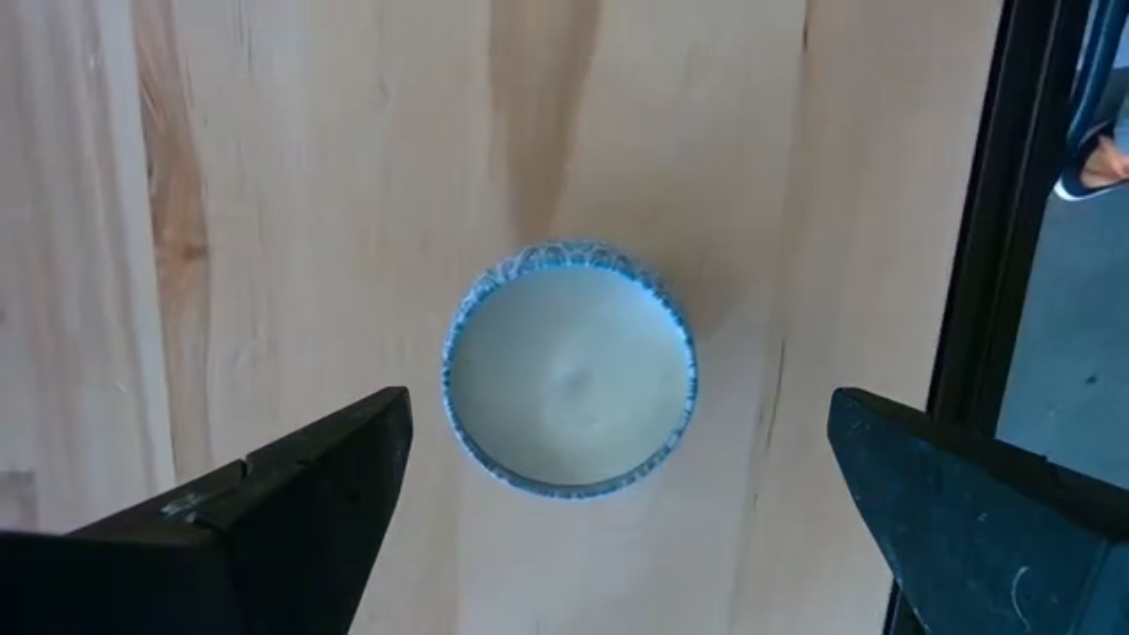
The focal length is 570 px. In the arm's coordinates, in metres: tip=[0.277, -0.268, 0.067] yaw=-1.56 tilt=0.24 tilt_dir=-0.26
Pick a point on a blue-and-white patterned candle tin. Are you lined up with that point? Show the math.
Blue-and-white patterned candle tin: pixel (570, 367)
Where the gripper would land: (603, 389)
Gap right in the picture ~ -0.008 m
Gap up in the picture ~ 0.005 m
Picture right, in the arm's axes = (cos(yaw), sin(yaw)) = (cos(-1.56), sin(-1.56)) = (0.011, -1.000)
Picture up, in the arm's axes = (-sin(yaw), cos(yaw)) = (1.000, 0.011)
Move = gap right * picture right + gap up * picture up = -0.008 * (0.011, -1.000) + 0.005 * (1.000, 0.011) = (0.005, 0.008) m
New position = tip + move = (0.277, -0.268) + (0.005, 0.008) = (0.282, -0.260) m
Length of the move = sqrt(0.005**2 + 0.008**2) = 0.009 m
Lined up (within 0.02 m)? 0.009 < 0.02, so yes
